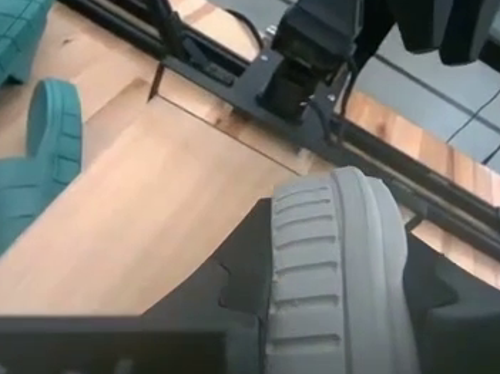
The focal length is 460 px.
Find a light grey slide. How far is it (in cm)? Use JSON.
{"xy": [341, 344], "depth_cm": 6.2}
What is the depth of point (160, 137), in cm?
29.7
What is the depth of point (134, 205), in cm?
25.5
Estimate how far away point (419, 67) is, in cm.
291.2
